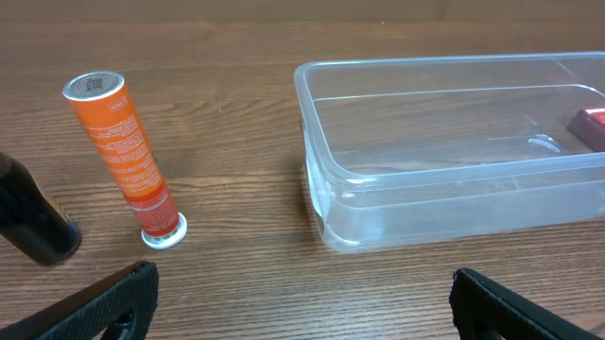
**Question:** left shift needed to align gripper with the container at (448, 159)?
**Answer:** No.

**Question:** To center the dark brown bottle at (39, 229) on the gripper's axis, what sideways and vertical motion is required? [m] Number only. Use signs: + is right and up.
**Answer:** -0.176, -0.052

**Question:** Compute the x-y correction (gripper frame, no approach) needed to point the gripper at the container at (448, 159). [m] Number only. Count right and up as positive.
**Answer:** 0.153, -0.059

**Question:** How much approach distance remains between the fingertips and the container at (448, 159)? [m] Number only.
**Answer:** 0.226

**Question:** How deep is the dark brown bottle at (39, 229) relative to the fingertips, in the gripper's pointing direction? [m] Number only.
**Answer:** 0.093

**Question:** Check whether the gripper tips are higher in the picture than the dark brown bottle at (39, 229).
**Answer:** No.

